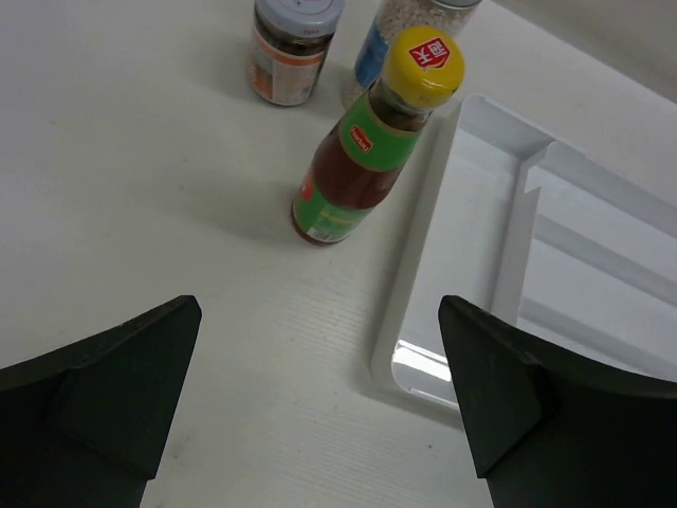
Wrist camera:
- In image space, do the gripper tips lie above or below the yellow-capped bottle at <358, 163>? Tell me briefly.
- In the image, the gripper tips are below the yellow-capped bottle at <358, 163>.
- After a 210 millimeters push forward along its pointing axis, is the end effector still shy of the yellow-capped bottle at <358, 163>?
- no
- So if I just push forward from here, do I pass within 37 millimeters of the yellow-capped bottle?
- yes
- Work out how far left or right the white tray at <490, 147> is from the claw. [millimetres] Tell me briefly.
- Probably 163 millimeters right.
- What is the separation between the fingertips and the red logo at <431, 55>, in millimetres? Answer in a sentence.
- I estimate 111 millimeters.
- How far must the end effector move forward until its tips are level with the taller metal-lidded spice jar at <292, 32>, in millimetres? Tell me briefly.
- Estimated 214 millimeters.
